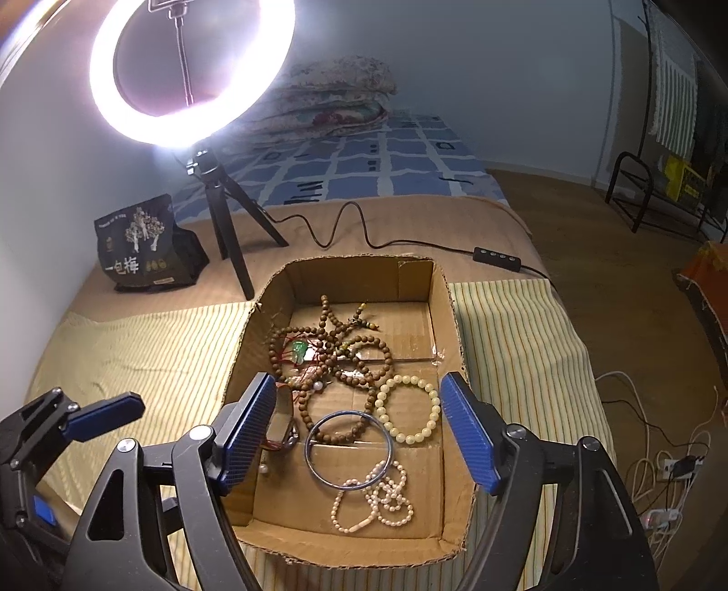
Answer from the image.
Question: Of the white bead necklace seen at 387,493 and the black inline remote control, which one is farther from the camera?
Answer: black inline remote control

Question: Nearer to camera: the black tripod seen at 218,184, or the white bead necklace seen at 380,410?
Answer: white bead necklace

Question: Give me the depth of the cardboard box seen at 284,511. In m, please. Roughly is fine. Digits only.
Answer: 0.17

